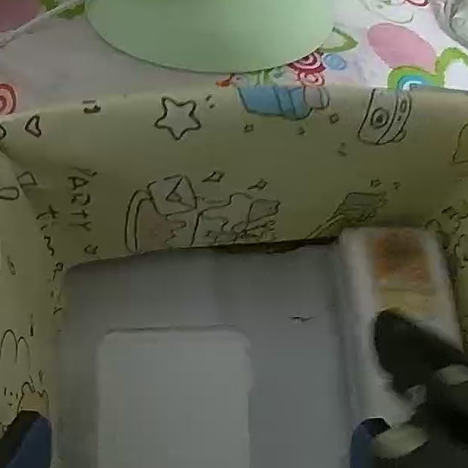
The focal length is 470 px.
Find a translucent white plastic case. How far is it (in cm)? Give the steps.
Location: (174, 441)
Edges: (93, 444), (250, 444)
Size in the image = 250 - 93 = 157 px
Actual size ≈ 5.3 cm
Depth = focal length × actual size / size in the image = 470 × 5.3 / 157 = 15.9 cm
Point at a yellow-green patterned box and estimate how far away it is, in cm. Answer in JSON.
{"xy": [268, 160], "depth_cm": 14.6}
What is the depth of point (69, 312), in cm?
19.1
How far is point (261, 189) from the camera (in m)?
0.159
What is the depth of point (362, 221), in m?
0.186
